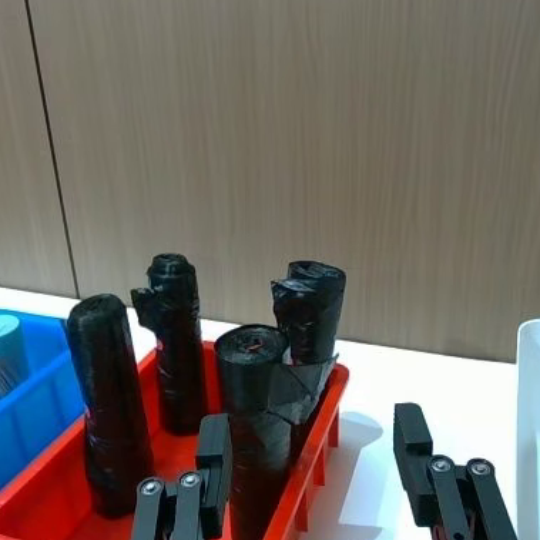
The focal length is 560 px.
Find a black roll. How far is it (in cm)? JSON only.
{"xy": [117, 445], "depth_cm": 38.6}
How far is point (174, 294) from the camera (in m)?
0.445
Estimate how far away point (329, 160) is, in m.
0.581
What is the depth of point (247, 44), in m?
0.565
